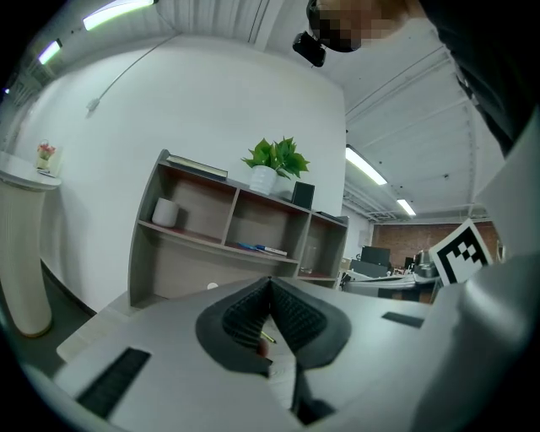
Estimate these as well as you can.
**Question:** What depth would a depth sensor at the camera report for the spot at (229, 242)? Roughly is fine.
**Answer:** 19 in

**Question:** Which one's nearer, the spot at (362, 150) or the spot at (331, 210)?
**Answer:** the spot at (331, 210)

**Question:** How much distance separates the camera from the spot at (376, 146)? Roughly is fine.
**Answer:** 63 in

